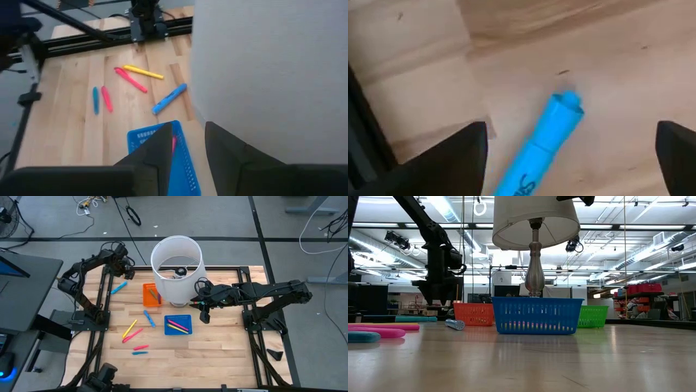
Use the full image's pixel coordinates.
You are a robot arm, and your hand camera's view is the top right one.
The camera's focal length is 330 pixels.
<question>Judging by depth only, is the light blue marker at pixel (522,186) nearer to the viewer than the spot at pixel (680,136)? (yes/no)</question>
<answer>no</answer>
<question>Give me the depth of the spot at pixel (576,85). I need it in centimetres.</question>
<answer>Approximately 15.9cm.</answer>
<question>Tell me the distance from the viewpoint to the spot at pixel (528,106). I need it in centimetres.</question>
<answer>16.3cm or so.</answer>
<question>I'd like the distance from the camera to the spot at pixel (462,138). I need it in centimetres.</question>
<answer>Approximately 9.3cm.</answer>
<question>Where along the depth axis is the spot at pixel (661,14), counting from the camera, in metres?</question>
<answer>Looks like 0.147m.</answer>
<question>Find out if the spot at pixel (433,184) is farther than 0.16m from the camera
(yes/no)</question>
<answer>no</answer>
